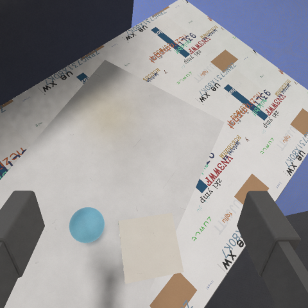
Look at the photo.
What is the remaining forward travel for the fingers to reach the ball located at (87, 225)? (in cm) Looks like 17.0 cm.
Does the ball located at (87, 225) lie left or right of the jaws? Left, judging by the image.
